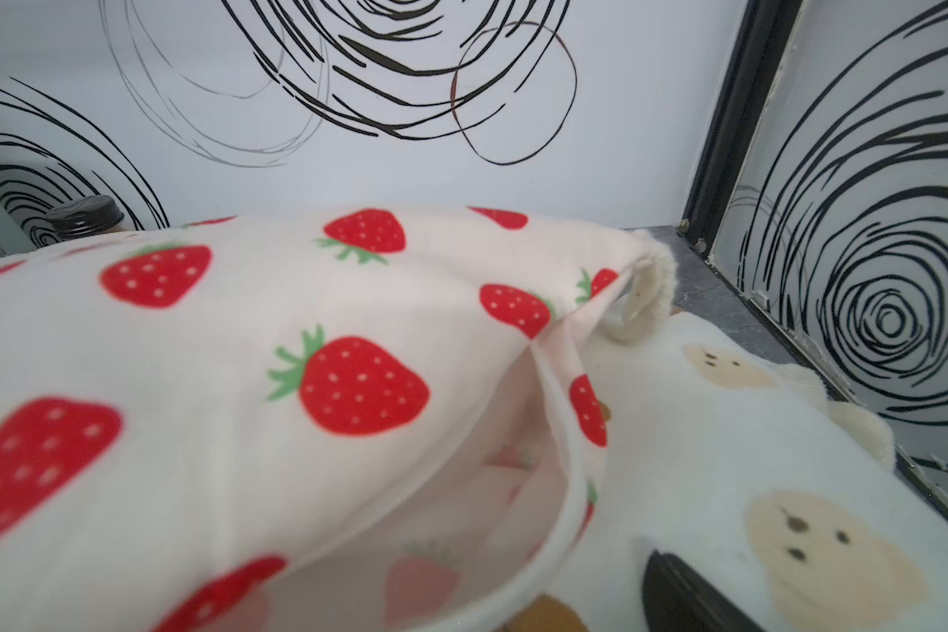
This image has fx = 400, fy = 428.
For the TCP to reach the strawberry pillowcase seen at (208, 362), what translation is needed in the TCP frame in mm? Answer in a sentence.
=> Using the gripper's own axes, the move from the fingertips to the strawberry pillowcase seen at (208, 362) is 44 millimeters left, 55 millimeters up and 2 millimeters back.
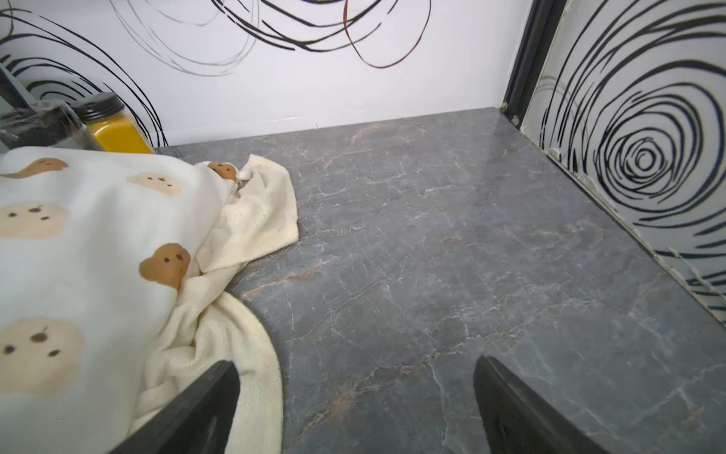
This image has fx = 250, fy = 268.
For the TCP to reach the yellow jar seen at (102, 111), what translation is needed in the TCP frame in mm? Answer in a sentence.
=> Using the gripper's own axes, the move from the fingertips to the yellow jar seen at (102, 111) is 284 millimeters left, 69 millimeters up and 240 millimeters forward.
